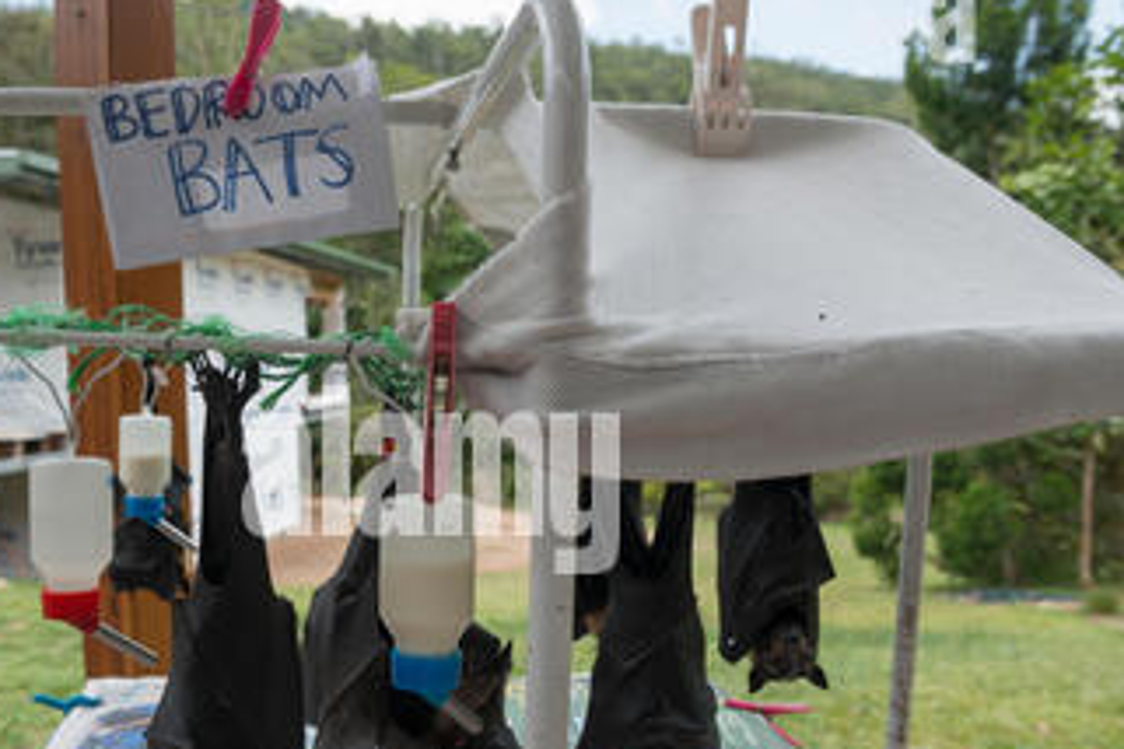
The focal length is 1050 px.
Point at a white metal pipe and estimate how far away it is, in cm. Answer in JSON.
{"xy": [544, 547], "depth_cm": 42.4}
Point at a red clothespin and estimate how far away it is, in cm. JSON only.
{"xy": [439, 397], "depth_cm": 42.8}
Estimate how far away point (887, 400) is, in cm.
39.3
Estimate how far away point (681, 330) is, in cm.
39.4
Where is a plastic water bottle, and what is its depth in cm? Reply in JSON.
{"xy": [425, 589], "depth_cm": 44.1}
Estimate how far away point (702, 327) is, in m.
0.397
